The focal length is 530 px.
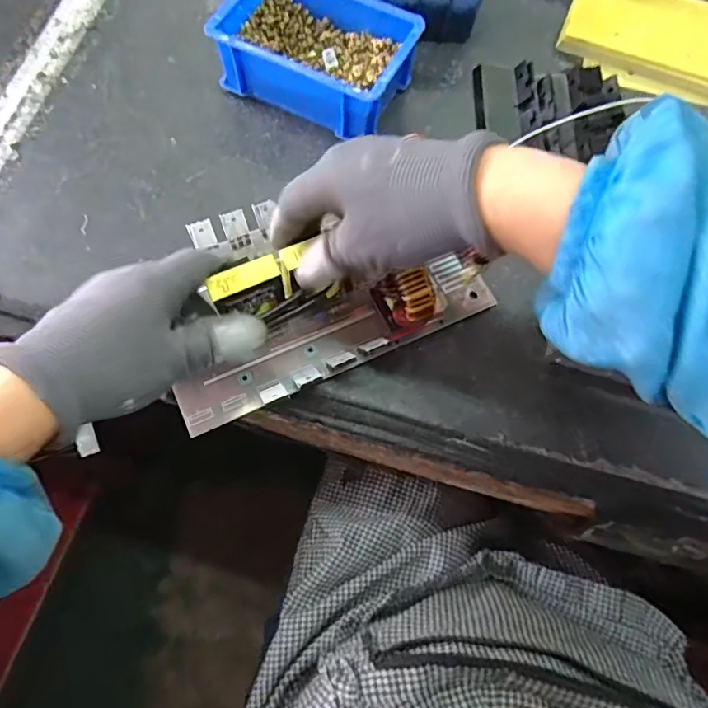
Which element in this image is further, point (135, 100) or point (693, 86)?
point (693, 86)

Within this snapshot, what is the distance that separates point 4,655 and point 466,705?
736mm

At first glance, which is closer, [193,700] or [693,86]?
[693,86]

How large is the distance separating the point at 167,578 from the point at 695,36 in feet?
3.614

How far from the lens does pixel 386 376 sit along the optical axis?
361mm

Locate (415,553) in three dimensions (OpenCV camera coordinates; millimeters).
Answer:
(51, 166, 456)

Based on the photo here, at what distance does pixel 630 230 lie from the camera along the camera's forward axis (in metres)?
0.198

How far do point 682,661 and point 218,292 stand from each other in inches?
18.33

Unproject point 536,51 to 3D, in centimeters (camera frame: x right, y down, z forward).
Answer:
(17.1, -28.4, 49.5)

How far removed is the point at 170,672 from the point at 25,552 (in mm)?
928

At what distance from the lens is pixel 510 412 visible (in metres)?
0.360

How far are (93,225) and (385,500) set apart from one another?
33.0 cm

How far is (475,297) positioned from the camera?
0.386 metres

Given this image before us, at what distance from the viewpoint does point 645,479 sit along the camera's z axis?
35.1 cm

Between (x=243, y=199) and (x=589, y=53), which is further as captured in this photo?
(x=589, y=53)

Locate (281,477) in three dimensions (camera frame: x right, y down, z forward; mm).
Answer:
(-166, 281, 1225)

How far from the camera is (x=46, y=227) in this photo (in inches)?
15.43

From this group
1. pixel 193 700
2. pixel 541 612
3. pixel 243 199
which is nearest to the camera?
pixel 243 199

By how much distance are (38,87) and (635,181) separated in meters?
0.479

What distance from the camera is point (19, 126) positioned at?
0.428 metres

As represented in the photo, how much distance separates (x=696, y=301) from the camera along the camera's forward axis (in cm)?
19.8

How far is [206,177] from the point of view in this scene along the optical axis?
0.418 metres

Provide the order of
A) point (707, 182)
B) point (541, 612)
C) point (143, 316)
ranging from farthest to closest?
point (541, 612), point (143, 316), point (707, 182)
